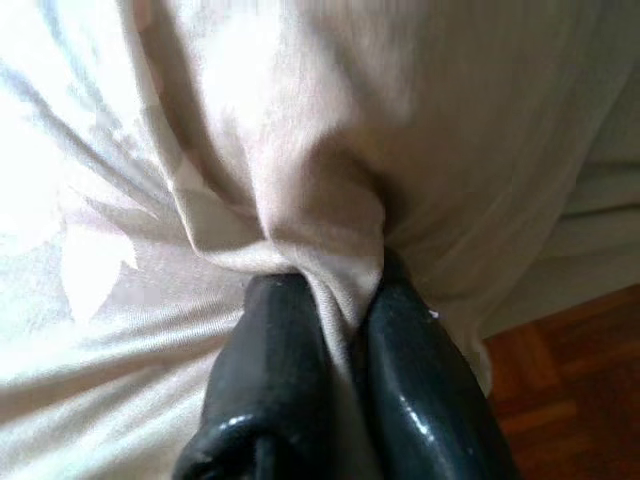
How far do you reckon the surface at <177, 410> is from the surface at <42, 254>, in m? 0.059
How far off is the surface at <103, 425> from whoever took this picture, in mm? 101
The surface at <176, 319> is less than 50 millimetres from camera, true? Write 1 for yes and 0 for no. 0
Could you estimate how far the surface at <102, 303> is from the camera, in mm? 105
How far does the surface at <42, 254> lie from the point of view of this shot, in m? 0.112
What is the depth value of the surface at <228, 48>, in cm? 6.5
